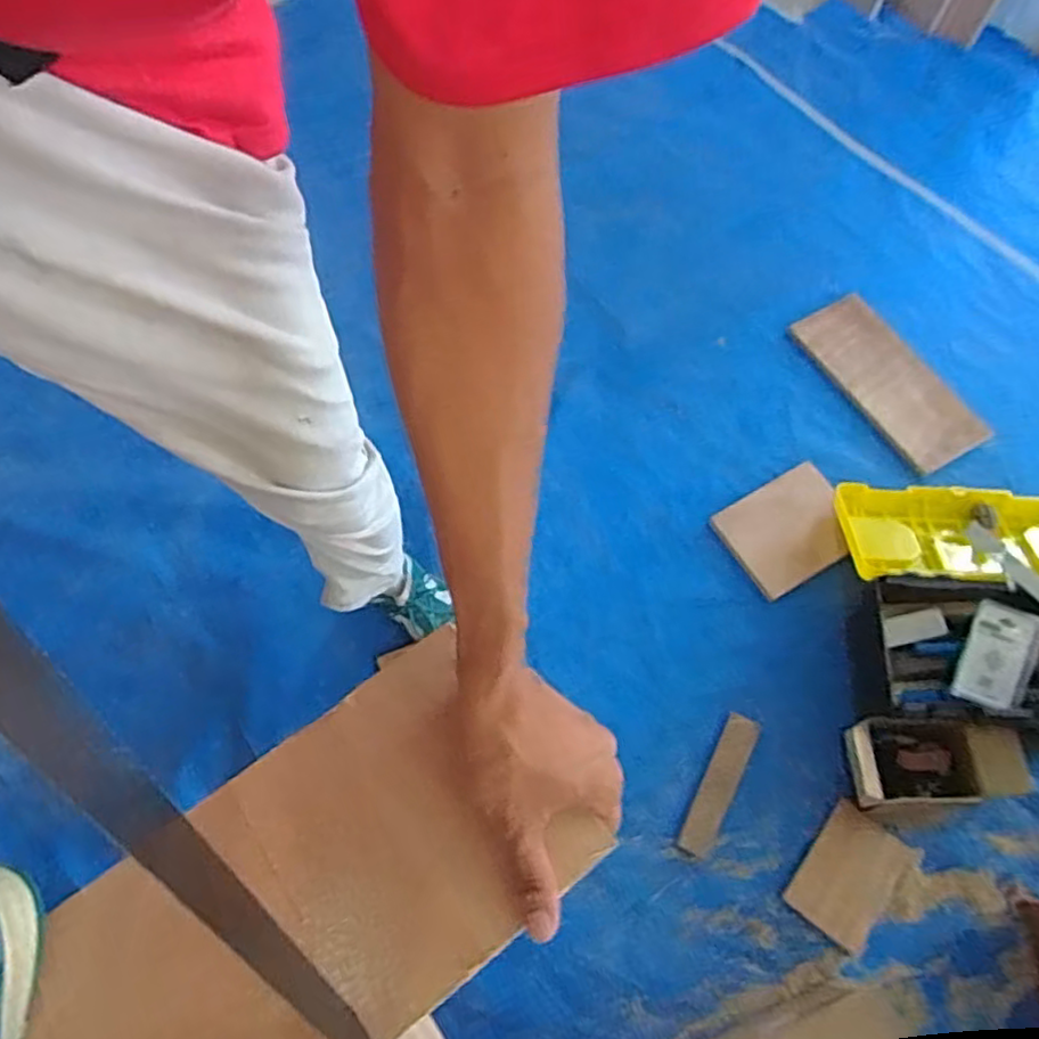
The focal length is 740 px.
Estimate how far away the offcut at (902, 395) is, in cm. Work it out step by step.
Opposite edges: (817, 310), (961, 457)
Real size ~ 38.1 cm
Size in the image = sqrt((961 - 817)**2 + (457 - 310)**2) = 206 px
Distance = focal length * real size / size in the image = 740 * 38.1 / 206 = 136.9 cm
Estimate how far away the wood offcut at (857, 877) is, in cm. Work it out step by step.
Opposite edges: (881, 826), (816, 929)
Real size ~ 17.3 cm
Size in the image = sqrt((881 - 816)**2 + (929 - 826)**2) = 122 px
Distance = focal length * real size / size in the image = 740 * 17.3 / 122 = 104.9 cm
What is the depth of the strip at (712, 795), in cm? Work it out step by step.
Opposite edges: (747, 717), (688, 856)
Real size ~ 22.8 cm
Size in the image = sqrt((747 - 688)**2 + (856 - 717)**2) = 151 px
Distance = focal length * real size / size in the image = 740 * 22.8 / 151 = 111.7 cm
